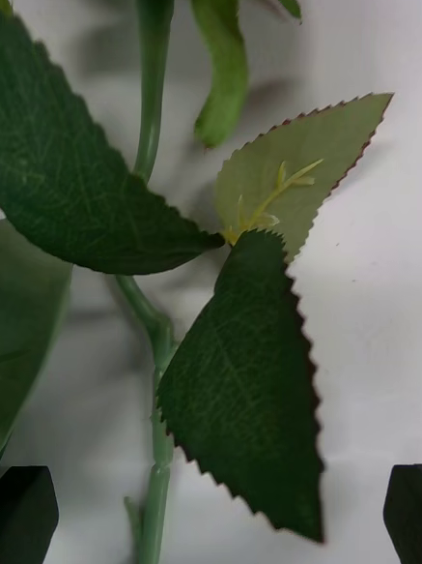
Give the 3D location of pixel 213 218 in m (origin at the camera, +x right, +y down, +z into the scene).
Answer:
(0.001, -0.017, 0.101)

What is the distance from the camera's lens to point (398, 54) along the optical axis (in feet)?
0.332

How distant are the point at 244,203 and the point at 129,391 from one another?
5.9 cm

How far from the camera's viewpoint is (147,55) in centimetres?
9.4

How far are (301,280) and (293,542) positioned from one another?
3.26 inches

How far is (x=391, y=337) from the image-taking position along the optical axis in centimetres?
11.1

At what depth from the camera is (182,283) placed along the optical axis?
0.335 ft

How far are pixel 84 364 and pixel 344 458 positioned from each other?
0.082m

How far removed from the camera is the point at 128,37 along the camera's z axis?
0.306ft

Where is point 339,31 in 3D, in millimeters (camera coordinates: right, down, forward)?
(33, -65, 99)

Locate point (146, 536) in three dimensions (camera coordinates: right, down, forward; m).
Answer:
(-0.019, 0.075, 0.109)

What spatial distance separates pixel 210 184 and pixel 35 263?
48 mm

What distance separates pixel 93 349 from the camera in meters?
0.101

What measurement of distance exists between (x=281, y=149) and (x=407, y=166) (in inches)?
1.50

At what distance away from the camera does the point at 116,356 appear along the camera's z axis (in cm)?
10.2

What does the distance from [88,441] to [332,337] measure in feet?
0.246

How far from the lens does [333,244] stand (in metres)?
0.106

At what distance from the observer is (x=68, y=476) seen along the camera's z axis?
105mm
